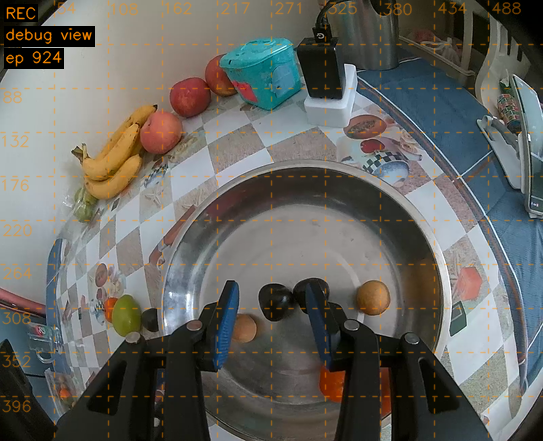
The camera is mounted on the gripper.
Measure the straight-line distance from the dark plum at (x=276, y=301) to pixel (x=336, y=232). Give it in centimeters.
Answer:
7.5
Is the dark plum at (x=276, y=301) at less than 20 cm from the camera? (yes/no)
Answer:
yes
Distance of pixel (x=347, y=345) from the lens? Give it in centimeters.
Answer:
6.9
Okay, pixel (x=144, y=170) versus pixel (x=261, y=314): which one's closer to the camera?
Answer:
pixel (x=261, y=314)
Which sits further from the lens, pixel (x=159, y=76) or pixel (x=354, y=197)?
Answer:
pixel (x=159, y=76)
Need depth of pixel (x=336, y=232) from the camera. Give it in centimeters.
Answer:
16.7
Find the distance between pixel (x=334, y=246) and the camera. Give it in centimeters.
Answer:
16.6
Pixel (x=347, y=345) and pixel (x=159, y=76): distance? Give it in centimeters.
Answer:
47.2
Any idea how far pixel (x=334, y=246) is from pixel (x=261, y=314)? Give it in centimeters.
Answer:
8.3
